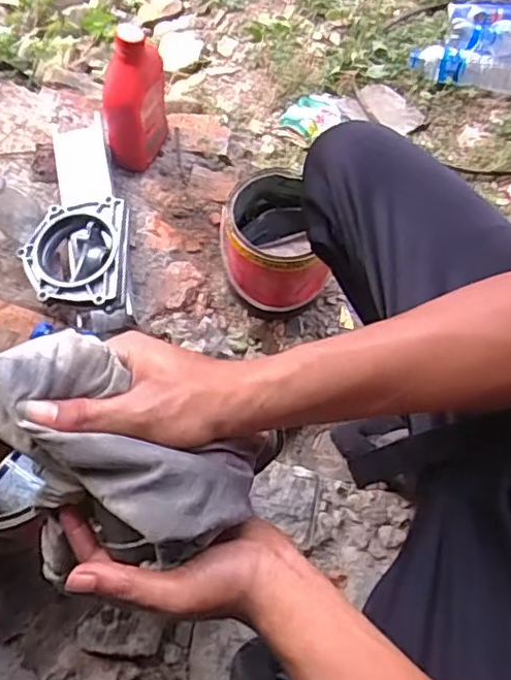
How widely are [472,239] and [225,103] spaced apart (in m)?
0.751

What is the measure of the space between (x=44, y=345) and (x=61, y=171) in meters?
0.653

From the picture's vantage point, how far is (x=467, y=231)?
530mm

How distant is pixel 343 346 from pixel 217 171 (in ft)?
2.235

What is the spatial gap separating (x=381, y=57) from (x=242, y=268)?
58.6 cm

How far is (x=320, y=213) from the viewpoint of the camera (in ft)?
1.906

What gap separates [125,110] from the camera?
34.60 inches

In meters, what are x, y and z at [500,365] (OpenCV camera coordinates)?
(0.157, 0.015, 0.386)

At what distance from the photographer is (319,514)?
0.789 metres

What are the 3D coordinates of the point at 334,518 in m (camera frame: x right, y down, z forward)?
(0.101, 0.219, 0.789)

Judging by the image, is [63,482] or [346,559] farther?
[346,559]

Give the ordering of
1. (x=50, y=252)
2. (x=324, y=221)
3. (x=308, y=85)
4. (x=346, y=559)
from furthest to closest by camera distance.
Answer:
(x=308, y=85)
(x=50, y=252)
(x=346, y=559)
(x=324, y=221)

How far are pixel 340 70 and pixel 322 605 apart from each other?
99.8cm

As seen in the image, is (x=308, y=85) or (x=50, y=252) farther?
(x=308, y=85)

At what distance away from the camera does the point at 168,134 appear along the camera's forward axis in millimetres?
1025

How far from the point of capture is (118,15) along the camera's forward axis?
145.2cm

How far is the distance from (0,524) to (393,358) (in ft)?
1.433

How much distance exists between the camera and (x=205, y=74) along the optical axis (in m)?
1.169

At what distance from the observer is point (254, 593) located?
0.378 meters

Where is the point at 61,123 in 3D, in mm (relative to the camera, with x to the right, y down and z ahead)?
(-330, -373, 1033)

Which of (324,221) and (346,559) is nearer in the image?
(324,221)

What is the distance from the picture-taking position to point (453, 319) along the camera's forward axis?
0.387 m

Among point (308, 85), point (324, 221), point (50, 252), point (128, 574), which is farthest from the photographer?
point (308, 85)
